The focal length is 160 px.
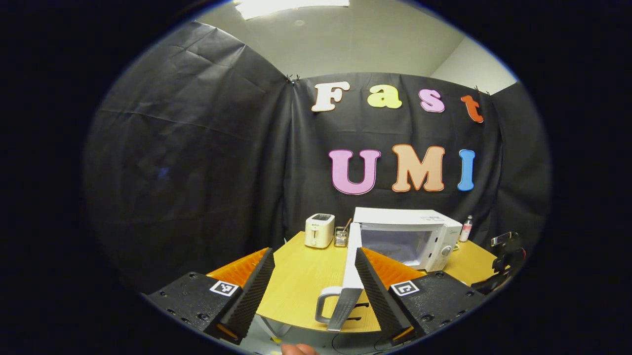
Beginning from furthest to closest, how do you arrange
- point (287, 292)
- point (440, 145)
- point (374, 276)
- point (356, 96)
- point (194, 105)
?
1. point (356, 96)
2. point (440, 145)
3. point (194, 105)
4. point (287, 292)
5. point (374, 276)

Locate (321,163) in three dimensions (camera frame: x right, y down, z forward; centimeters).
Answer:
(3.3, -12.1, 98.4)

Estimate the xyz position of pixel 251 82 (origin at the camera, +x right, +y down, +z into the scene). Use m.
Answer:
(-0.377, -0.652, 0.700)

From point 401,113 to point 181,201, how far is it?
1276 millimetres

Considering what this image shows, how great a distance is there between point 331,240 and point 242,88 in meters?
1.061

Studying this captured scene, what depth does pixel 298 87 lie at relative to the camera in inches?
43.65

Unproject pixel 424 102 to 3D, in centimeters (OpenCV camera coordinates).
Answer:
(76.0, -61.6, 77.7)

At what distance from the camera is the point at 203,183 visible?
52.4 centimetres

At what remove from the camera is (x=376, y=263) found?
0.110 meters

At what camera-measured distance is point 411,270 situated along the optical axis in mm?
86

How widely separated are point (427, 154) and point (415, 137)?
133 mm

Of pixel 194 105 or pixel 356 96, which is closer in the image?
pixel 194 105

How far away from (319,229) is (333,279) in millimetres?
286

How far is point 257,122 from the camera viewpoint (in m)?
0.806

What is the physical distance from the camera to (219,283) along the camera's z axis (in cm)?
6.4

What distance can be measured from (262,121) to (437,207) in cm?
123.7

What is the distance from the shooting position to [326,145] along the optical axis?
0.975 m

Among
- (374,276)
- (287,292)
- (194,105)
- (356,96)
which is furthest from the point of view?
(356,96)

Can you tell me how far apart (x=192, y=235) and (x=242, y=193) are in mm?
351

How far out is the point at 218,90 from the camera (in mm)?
519

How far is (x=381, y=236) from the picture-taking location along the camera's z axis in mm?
600

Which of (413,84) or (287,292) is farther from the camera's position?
(413,84)
